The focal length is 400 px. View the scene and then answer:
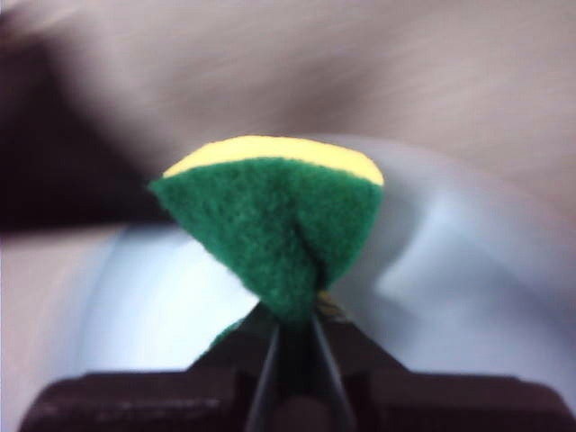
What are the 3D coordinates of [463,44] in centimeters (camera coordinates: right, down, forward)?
(12.4, -12.6, 30.1)

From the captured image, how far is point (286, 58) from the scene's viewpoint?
12.54 inches

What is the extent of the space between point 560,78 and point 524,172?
0.076 meters

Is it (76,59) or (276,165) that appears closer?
(276,165)

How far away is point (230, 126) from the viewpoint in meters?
0.310

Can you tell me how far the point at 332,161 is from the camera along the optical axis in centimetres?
10.9

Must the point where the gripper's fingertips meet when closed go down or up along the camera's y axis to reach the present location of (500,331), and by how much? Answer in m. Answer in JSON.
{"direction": "down", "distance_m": 0.042}

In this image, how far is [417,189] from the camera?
0.274 meters

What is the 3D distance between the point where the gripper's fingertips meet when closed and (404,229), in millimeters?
153

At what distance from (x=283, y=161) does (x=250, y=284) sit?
3.3 cm

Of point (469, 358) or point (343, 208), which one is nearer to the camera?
point (343, 208)

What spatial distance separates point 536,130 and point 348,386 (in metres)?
0.268

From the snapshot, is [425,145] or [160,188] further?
[425,145]

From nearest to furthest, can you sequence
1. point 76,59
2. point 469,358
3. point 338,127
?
point 469,358
point 338,127
point 76,59

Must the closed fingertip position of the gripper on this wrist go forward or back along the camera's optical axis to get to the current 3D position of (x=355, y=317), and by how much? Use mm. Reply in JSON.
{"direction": "forward", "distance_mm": 125}

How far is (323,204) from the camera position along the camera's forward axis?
10.5cm

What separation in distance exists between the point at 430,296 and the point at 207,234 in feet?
0.615

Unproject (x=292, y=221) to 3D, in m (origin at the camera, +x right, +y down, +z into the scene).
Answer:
(-0.001, 0.002, 0.104)

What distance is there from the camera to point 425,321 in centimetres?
24.8

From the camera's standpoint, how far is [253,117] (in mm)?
308

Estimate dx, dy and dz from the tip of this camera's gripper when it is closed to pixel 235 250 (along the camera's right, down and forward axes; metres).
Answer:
(-0.015, -0.017, -0.030)

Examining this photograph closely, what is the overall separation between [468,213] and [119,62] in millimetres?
306

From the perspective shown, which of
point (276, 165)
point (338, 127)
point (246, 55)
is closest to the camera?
point (276, 165)

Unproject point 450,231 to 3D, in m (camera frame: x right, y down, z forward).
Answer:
(0.100, 0.011, 0.262)

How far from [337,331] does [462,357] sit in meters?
0.173

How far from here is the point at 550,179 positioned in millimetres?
261

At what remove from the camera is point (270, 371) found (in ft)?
0.285
